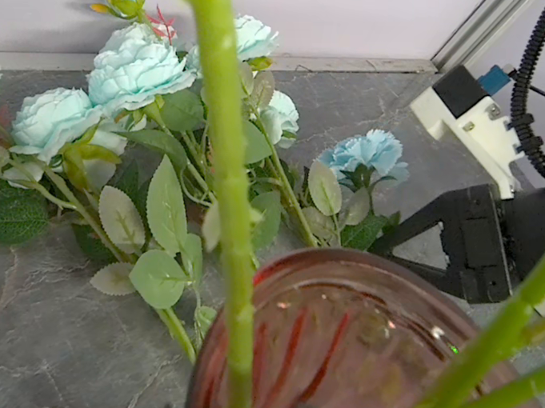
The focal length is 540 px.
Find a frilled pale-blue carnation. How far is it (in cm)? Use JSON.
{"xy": [137, 68], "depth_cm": 35.6}
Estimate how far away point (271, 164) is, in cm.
40.2
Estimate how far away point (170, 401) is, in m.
0.31
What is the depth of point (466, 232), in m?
0.32
